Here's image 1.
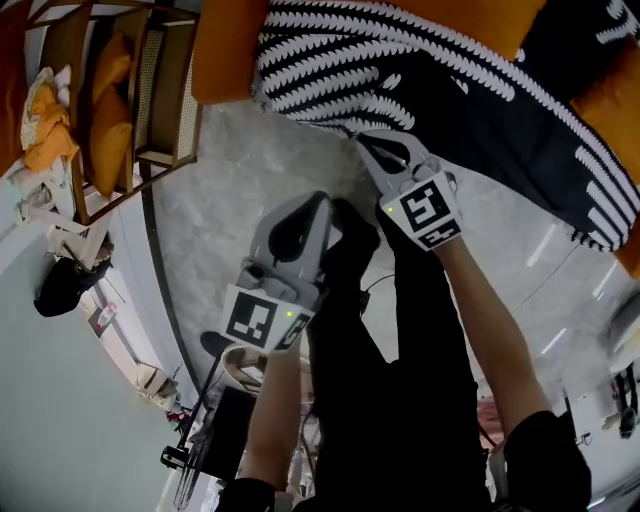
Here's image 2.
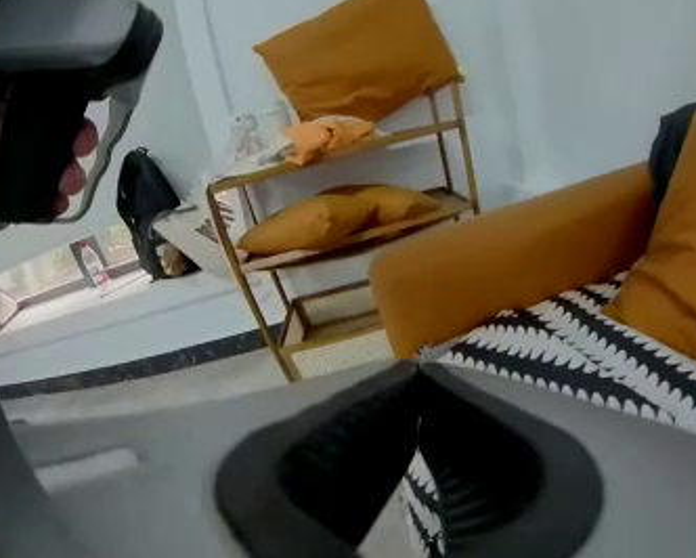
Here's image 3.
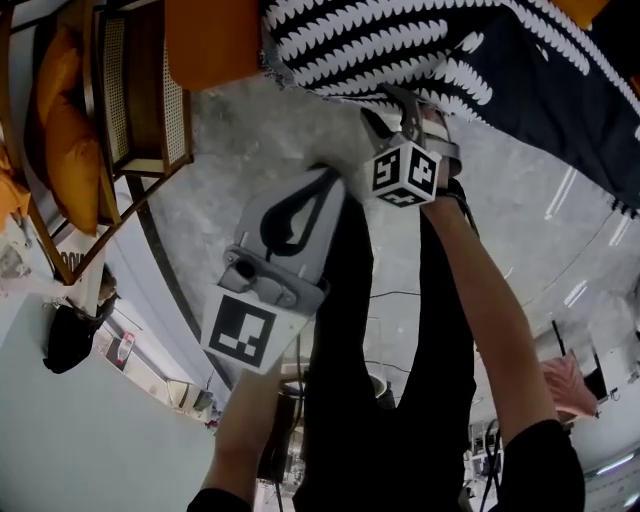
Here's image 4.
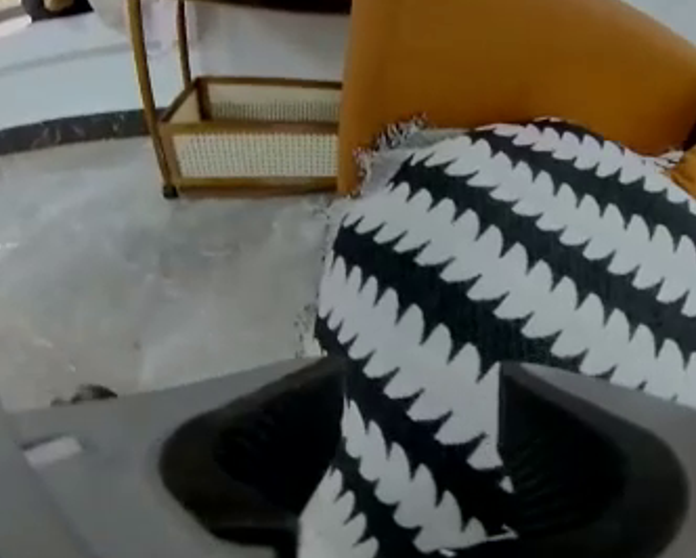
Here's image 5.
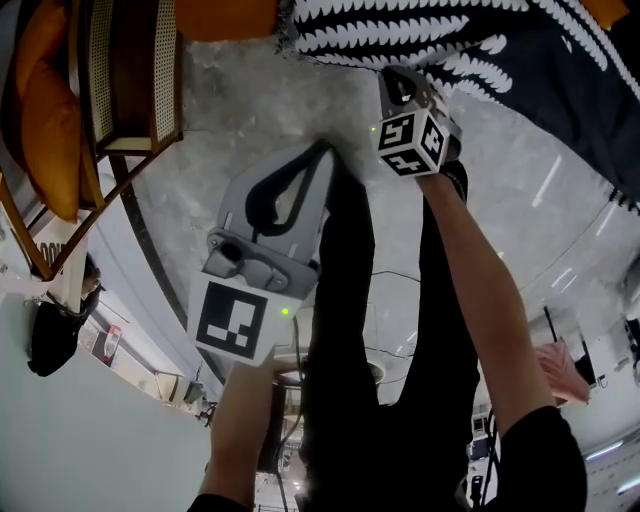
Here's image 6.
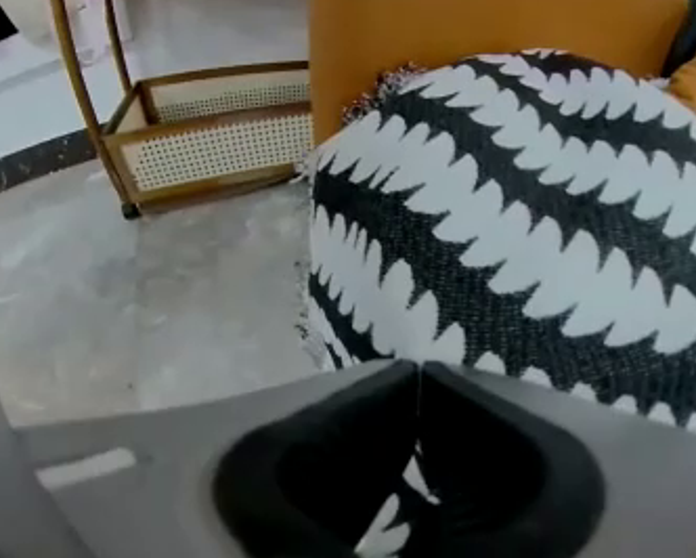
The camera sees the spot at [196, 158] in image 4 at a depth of 61.3 cm.
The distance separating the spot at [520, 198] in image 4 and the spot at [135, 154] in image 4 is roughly 97.5 cm.
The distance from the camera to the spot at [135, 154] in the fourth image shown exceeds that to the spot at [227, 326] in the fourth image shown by 23.9 cm.
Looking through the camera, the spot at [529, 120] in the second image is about 83.9 cm away.
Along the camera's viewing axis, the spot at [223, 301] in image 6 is 53.3 cm out.
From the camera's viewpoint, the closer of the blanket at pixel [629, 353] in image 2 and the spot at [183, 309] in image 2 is the blanket at pixel [629, 353] in image 2.
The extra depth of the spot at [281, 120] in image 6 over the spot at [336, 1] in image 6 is 40.3 cm.
